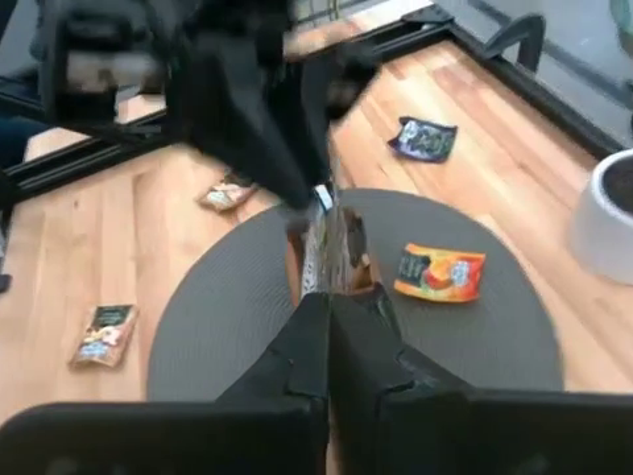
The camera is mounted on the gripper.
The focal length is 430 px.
what is distance of the surface at column 104, row 395 to the camera
No need to be exact.
Answer:
41 centimeters
is the camera less than 77 centimeters away from the surface at column 91, row 366
Answer:
Yes
How distant is the surface at column 276, row 234 from the surface at column 91, row 366? No need to be exact.
Answer:
24 centimeters
is the surface at column 595, row 342 more distant from the lens than the surface at column 388, row 48
Answer:
No
Is the surface at column 119, row 211 farther from the camera than the surface at column 276, row 234?
Answer:
Yes
For this image, determine the depth of the surface at column 487, row 364. No need to be exact.
Answer:
36 centimeters
I want to know how far the surface at column 595, row 342 is from the surface at column 487, row 364. No need to be exact.
Answer:
9 centimeters
dist the surface at column 388, row 48 to the surface at column 104, row 395? No need to be exact.
Answer:
61 centimeters
